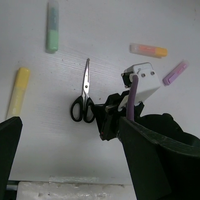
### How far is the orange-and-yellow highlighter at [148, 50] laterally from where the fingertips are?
21.0 cm to the right

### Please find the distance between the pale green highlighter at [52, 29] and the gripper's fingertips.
27.9 cm

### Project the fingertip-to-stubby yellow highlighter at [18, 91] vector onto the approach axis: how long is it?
14.4 cm

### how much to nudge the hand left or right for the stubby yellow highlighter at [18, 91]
11.0 cm to the left

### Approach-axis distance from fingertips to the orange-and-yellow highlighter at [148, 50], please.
31.4 cm

